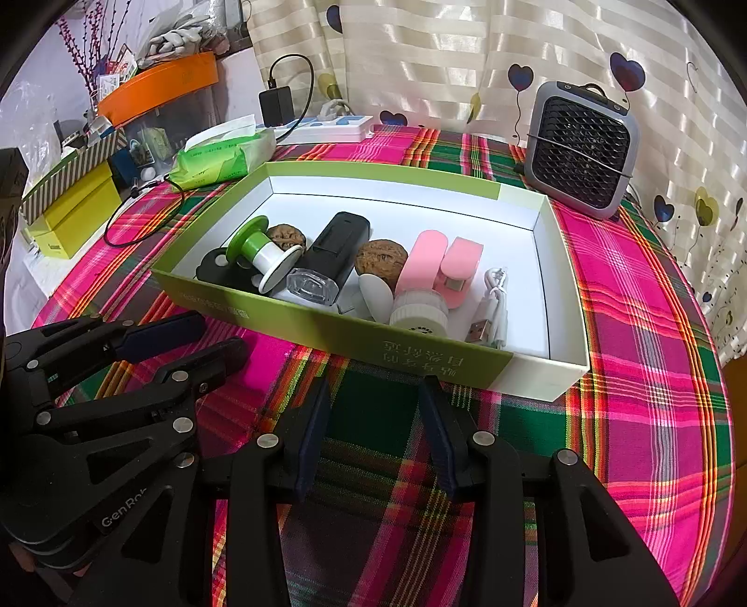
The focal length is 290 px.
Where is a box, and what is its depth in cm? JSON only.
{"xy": [403, 201], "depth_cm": 22.0}
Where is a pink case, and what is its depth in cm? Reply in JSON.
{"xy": [424, 260], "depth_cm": 14.9}
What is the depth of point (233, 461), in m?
0.07
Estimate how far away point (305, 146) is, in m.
0.35
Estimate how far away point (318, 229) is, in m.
0.21
